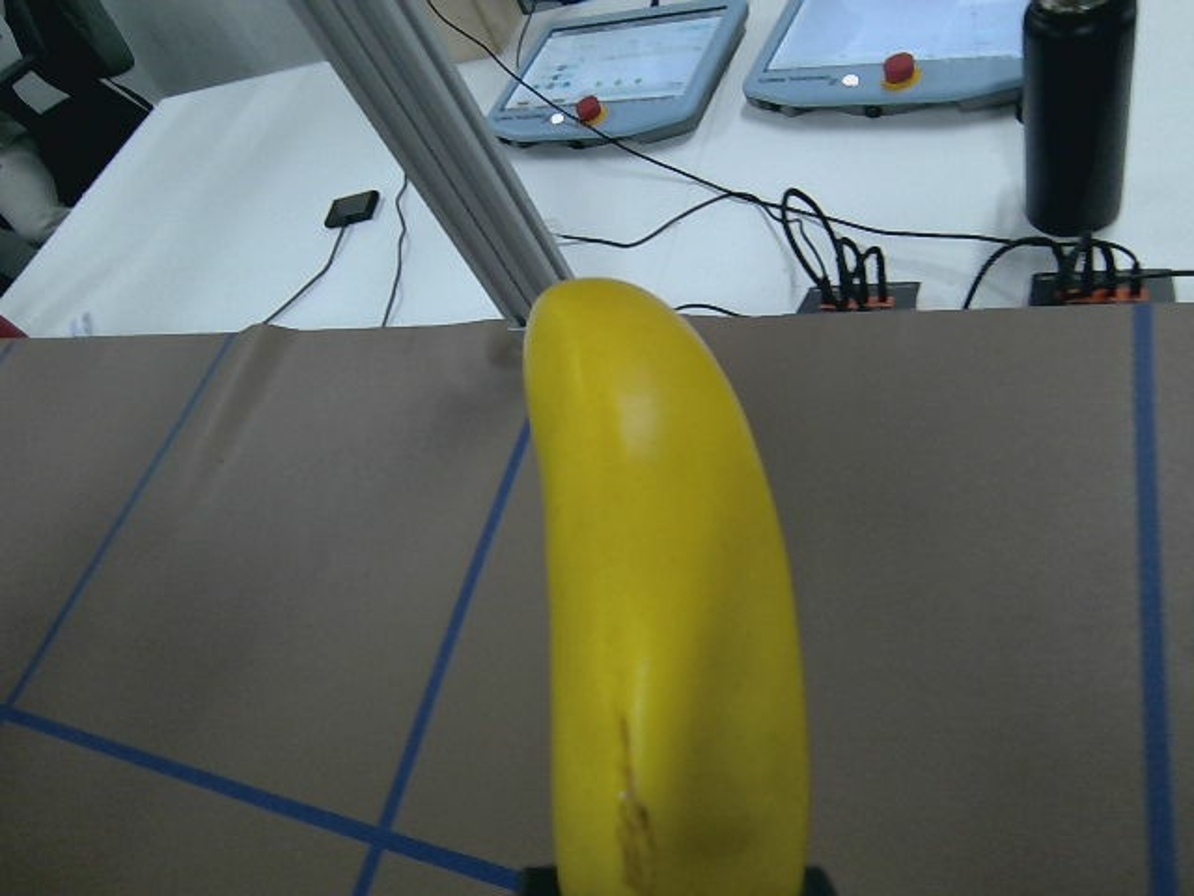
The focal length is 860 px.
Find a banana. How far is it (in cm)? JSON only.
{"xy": [678, 680], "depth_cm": 12.5}
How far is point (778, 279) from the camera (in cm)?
78.9
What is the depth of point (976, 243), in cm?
72.4
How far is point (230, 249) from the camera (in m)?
1.217
